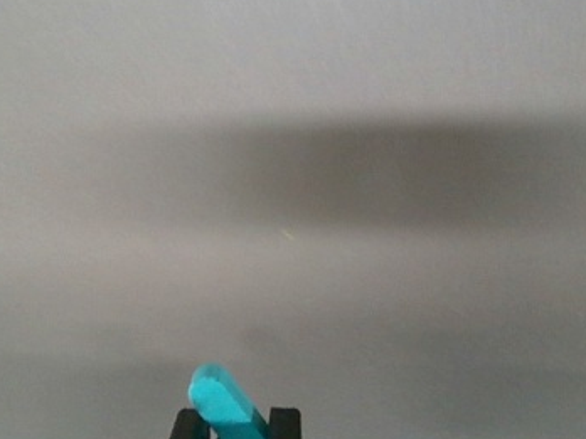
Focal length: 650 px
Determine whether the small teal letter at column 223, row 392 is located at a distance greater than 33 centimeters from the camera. No
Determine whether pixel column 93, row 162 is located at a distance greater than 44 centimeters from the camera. No
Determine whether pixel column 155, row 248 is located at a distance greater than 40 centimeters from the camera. No
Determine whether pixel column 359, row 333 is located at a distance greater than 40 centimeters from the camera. No
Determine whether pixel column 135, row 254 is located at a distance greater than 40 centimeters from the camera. No
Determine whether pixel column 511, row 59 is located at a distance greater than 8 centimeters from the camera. Yes
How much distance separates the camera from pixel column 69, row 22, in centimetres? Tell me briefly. Its depth is about 17.6 centimeters.
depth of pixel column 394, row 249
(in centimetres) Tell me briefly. About 18.6 centimeters from the camera.
